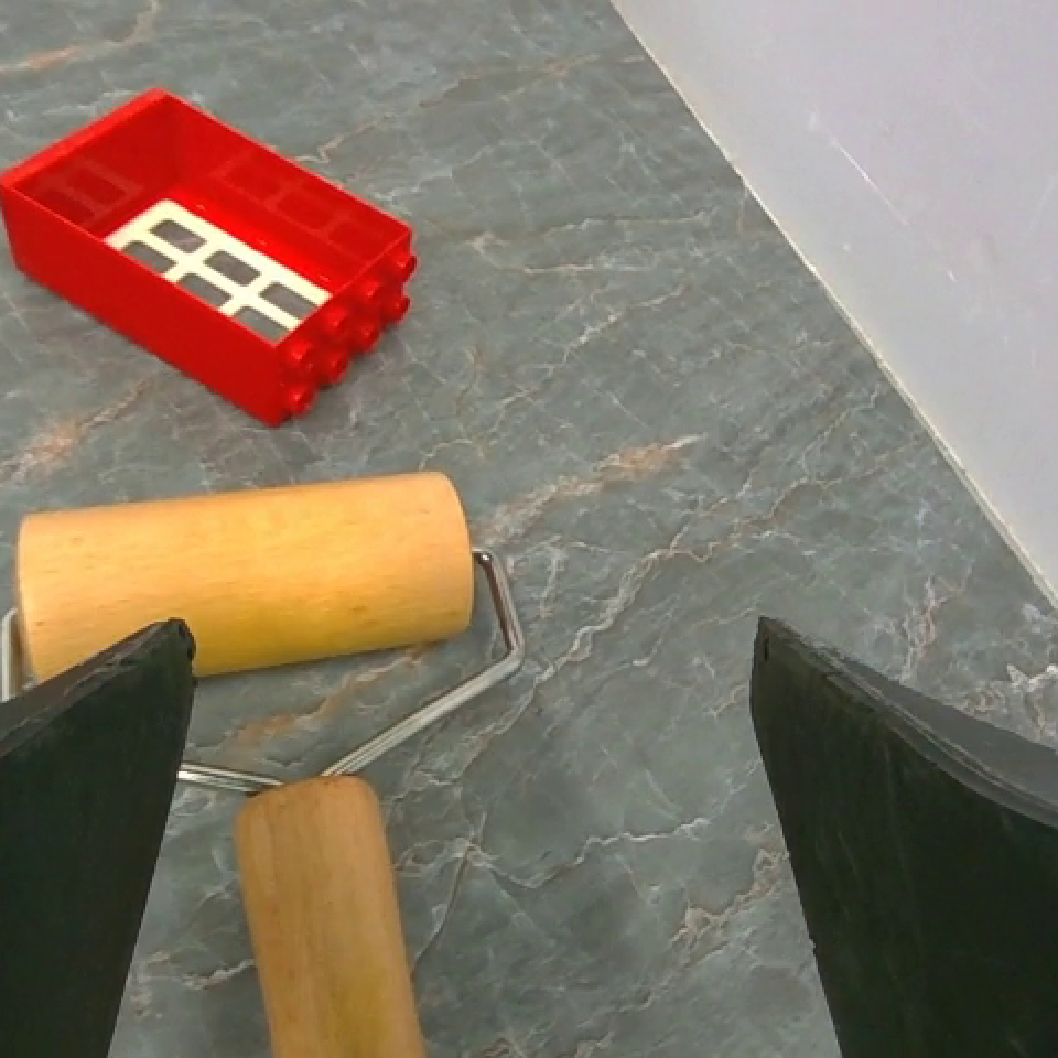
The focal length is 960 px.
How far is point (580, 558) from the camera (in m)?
0.261
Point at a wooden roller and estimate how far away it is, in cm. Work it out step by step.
Location: (245, 574)
Edge pixels: (15, 606), (473, 555)
Size in the image = sqrt((473 - 15)^2 + (606 - 555)^2) = 461 px
True size: about 9.4 cm
Distance = focal length * true size / size in the image = 960 * 9.4 / 461 = 19.6 cm
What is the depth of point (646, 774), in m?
0.229
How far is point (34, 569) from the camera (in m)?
0.187
